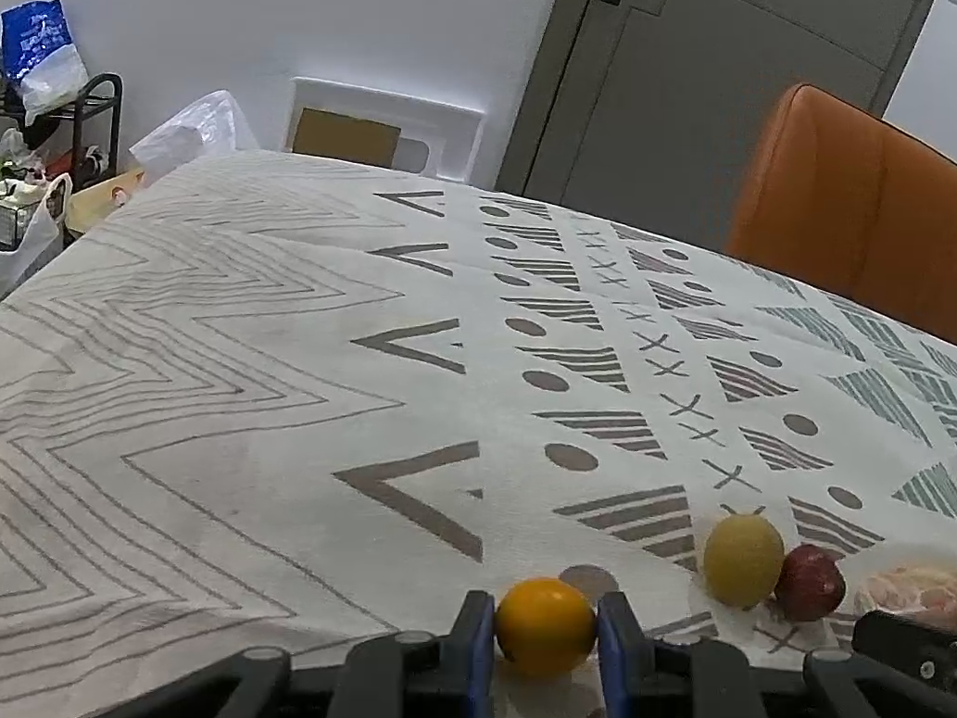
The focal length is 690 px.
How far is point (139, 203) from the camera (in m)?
0.297
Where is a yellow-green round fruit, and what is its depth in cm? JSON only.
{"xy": [743, 564], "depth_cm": 19.9}
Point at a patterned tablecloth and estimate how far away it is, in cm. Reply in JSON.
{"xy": [187, 402], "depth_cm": 19.4}
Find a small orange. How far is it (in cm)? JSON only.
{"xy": [546, 626], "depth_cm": 13.8}
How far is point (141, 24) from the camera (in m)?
1.204
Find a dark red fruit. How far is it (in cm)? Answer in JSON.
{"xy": [810, 583], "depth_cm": 20.0}
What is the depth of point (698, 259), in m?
0.452
